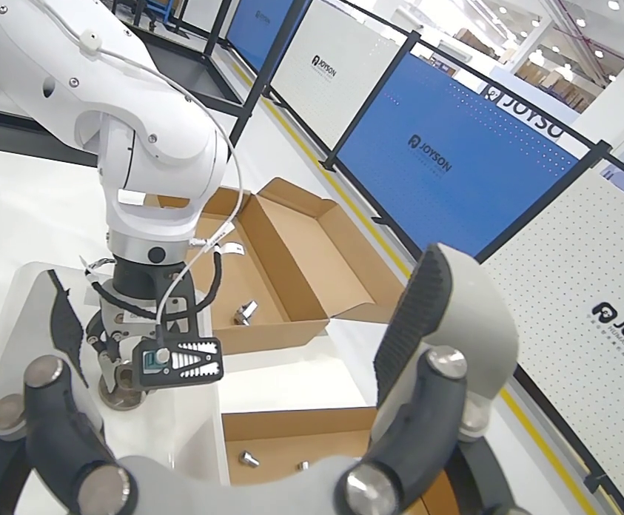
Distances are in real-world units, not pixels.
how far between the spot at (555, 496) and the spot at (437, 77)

about 2.1 meters

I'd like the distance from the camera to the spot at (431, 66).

about 2.1 meters

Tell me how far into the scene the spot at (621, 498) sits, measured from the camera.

about 1.7 meters

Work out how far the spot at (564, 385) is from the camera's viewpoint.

about 1.8 meters

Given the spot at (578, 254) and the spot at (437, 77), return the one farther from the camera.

the spot at (437, 77)

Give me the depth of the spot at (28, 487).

about 0.3 meters

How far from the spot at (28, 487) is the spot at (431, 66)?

about 2.5 meters

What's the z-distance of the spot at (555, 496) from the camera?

about 1.6 meters

